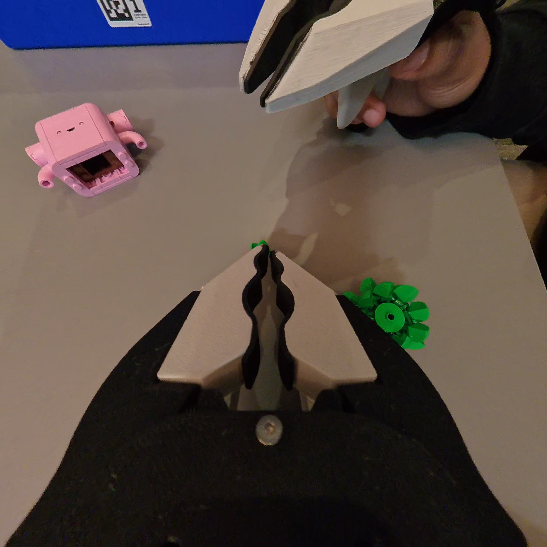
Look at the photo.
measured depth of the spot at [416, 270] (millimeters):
166
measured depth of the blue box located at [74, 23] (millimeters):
219
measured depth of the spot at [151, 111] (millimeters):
212
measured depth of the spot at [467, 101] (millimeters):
178
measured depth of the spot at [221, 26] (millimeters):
227
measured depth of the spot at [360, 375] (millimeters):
65
